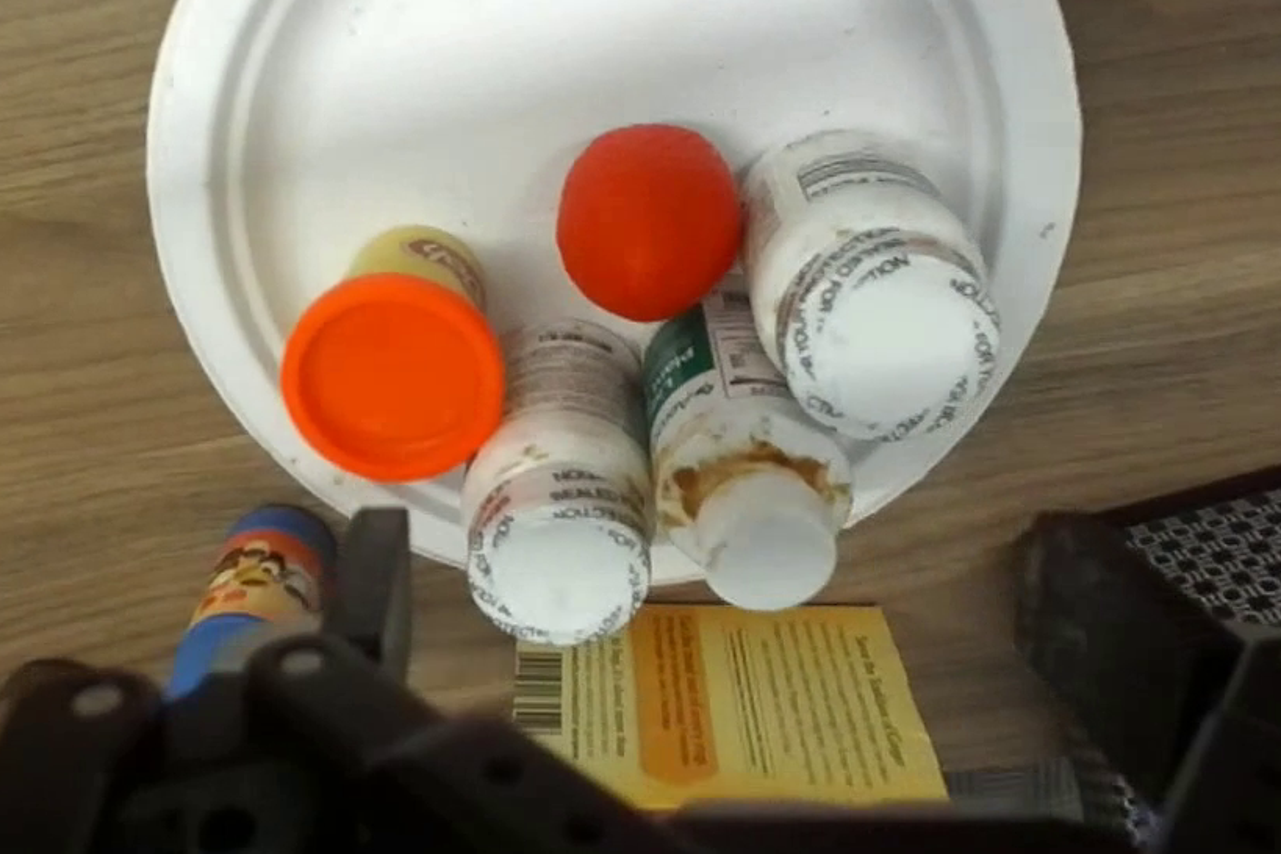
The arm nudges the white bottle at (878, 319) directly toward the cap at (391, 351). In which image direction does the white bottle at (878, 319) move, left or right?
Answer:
left
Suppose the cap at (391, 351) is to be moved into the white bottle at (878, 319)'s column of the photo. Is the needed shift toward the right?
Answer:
yes
